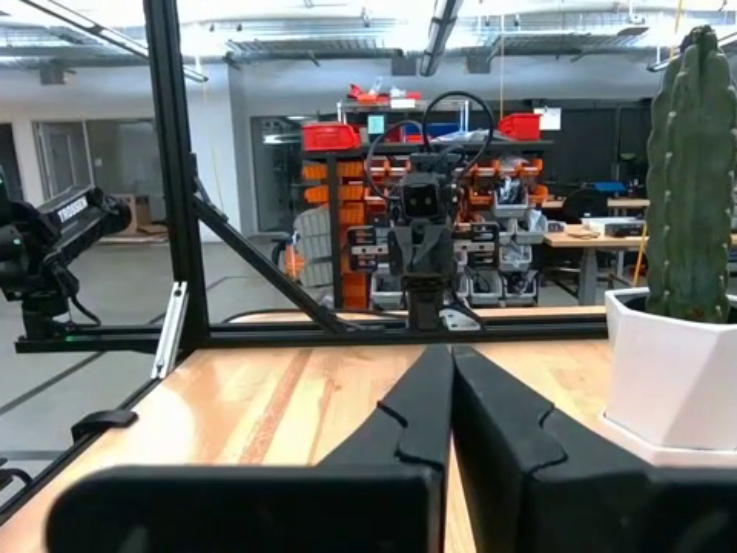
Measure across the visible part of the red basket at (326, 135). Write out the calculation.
Actual span ~ 26.7 cm
Opposite edges: (303, 136), (358, 136)
Span in the image = 358 - 303 = 55 px
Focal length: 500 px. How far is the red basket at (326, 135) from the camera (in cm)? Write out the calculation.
Distance = focal length * actual span / span in the image = 500 * 26.7 / 55 = 242.7 cm
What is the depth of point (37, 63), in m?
4.635
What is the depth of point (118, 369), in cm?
295.8
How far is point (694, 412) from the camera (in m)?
0.407
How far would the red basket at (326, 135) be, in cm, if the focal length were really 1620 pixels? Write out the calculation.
Distance = focal length * actual span / span in the image = 1620 * 26.7 / 55 = 786.4 cm
